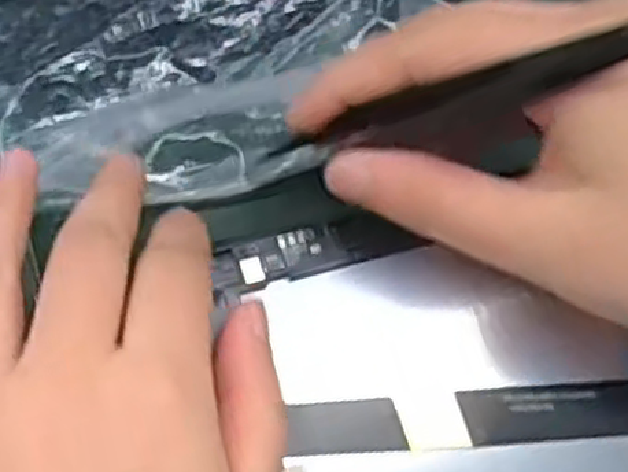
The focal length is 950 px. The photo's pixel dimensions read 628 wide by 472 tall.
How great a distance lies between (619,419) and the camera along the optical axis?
0.255 meters

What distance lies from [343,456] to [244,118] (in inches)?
4.01

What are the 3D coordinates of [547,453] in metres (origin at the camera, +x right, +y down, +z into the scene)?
(0.055, 0.052, 0.247)

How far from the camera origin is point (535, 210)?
21.3 cm

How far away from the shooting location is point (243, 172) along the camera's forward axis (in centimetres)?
27.8

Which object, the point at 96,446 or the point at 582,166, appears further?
the point at 582,166

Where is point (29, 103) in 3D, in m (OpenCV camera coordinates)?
(-0.084, -0.039, 0.272)

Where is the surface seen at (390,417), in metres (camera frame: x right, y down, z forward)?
(0.018, 0.044, 0.243)

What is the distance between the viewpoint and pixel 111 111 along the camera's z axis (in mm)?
279

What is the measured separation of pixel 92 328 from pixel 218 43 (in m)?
0.120

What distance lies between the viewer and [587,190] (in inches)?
8.22

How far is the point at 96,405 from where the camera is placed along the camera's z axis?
0.623ft

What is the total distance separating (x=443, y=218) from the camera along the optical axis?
0.221 m

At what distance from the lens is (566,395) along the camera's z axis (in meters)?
0.253

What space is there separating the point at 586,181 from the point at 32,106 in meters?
0.155

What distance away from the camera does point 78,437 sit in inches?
7.33

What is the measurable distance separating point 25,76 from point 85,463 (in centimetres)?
13.4

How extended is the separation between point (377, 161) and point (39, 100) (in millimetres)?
110

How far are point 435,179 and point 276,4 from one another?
0.102 metres
